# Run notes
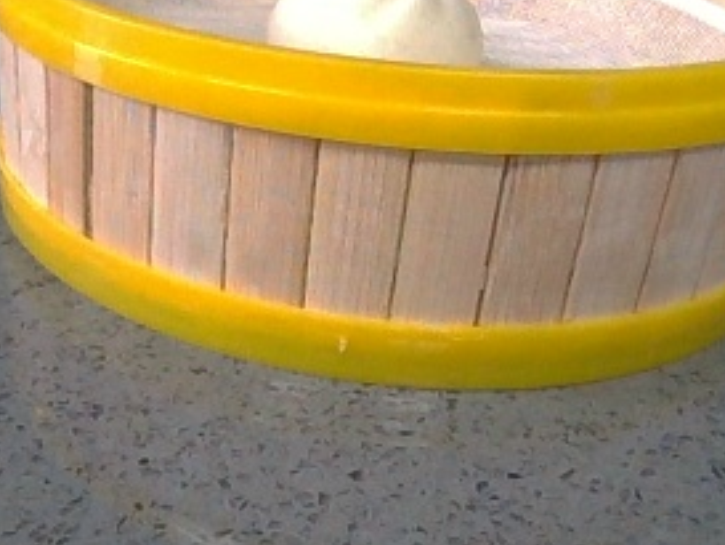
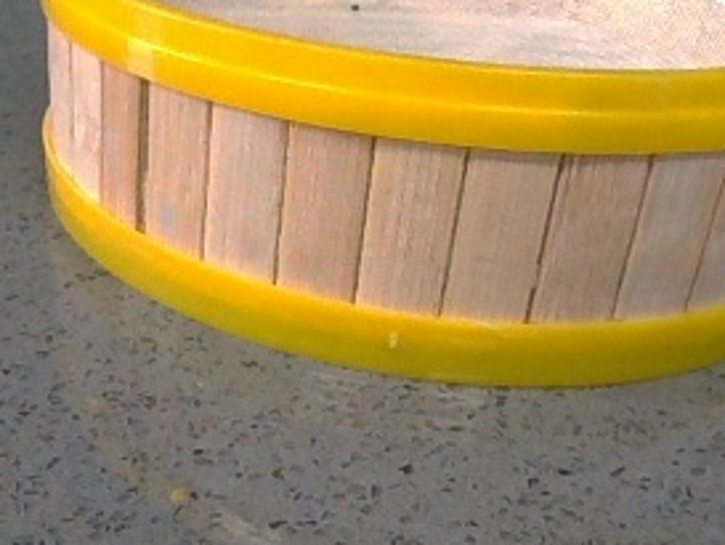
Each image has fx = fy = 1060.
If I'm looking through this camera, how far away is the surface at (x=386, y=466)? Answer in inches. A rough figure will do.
8 inches

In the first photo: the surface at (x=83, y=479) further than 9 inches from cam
nope

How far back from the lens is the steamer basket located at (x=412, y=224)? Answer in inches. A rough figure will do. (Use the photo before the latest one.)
8 inches

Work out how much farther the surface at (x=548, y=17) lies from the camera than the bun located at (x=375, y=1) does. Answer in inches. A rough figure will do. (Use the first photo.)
4 inches

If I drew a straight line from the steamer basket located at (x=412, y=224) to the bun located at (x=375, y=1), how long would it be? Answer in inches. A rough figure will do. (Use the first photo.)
4 inches

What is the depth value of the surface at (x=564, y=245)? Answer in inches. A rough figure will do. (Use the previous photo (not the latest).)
9 inches

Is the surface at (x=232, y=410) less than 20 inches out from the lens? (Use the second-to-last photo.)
yep

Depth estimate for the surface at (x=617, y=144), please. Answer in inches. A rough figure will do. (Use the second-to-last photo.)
8 inches

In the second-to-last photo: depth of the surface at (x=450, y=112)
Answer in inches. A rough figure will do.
8 inches

